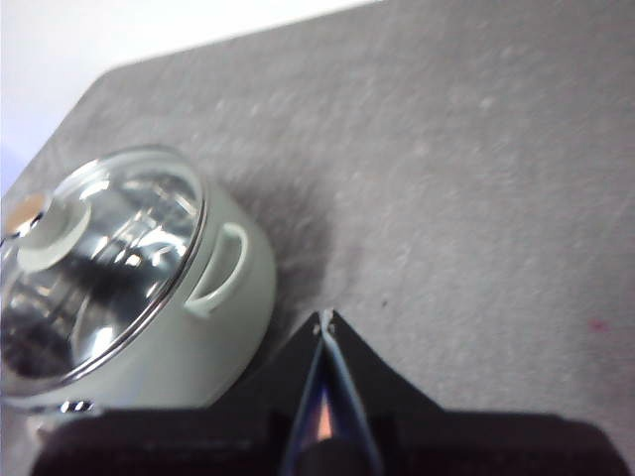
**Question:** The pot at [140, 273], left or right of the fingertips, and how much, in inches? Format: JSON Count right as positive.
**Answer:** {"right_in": -7.8}

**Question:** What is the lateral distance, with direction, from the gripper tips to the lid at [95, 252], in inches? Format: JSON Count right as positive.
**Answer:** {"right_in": -8.7}

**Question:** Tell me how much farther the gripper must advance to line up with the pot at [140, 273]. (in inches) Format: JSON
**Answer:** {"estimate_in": 12.7}

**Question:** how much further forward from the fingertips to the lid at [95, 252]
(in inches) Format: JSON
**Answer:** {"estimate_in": 11.1}

